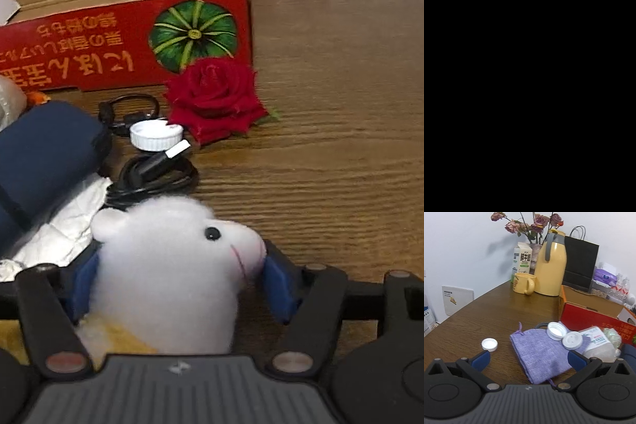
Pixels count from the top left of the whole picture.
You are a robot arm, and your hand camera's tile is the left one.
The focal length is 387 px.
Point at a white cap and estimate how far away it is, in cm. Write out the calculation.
Pixel: (156, 135)
Edges: (130, 139), (183, 131)
Span in the image = √((183 − 130)² + (139 − 131)²) = 54 px
Physical span ≈ 3.1 cm
Distance = focal length × physical span / span in the image = 387 × 3.1 / 54 = 22.2 cm
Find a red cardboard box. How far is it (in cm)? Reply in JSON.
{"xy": [77, 54], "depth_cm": 26.0}
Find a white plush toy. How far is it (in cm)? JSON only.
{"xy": [176, 271], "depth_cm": 10.7}
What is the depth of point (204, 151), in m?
0.223
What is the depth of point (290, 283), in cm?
9.6
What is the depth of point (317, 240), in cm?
17.0
